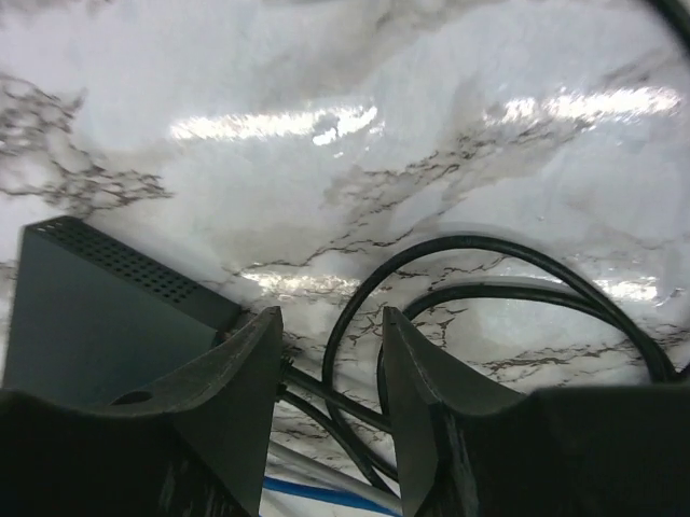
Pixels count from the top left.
pixel (554, 112) distance from lens = 15.1 cm
distance from camera to pixel (652, 82) = 14.2 cm
depth reading for pixel (409, 32) = 15.2 cm
camera range to pixel (635, 298) = 16.5 cm
pixel (362, 197) depth from viewpoint = 17.5 cm
